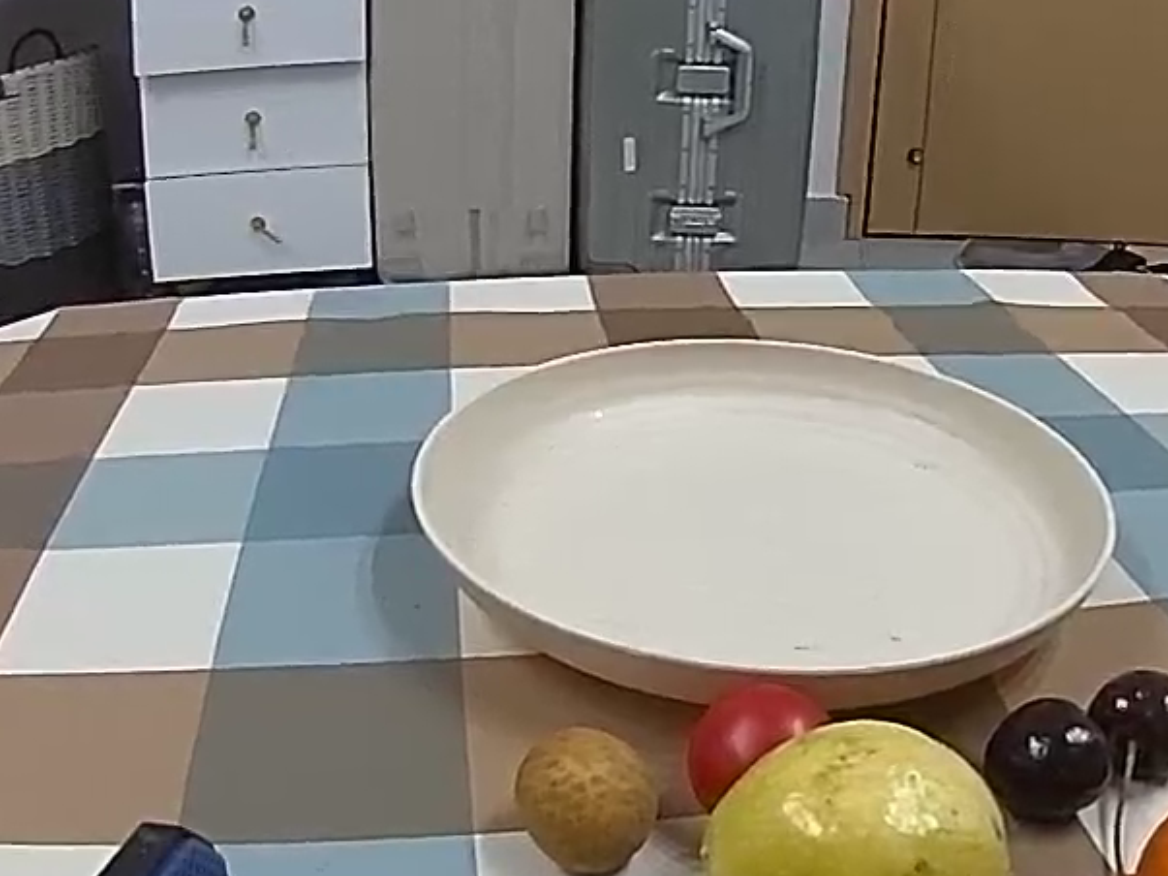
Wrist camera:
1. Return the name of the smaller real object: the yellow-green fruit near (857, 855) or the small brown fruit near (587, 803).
small brown fruit
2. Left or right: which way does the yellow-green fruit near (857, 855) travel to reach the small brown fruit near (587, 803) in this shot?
left
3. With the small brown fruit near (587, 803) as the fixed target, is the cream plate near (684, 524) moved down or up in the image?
down
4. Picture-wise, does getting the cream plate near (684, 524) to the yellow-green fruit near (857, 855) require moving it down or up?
down
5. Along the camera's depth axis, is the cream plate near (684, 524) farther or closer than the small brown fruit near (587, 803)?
farther
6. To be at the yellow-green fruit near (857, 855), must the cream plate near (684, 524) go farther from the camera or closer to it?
closer
